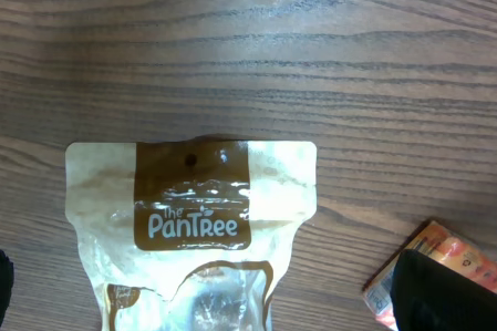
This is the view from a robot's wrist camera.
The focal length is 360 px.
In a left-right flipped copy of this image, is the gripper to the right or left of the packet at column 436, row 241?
Right.
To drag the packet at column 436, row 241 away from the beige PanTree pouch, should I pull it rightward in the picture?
Yes.
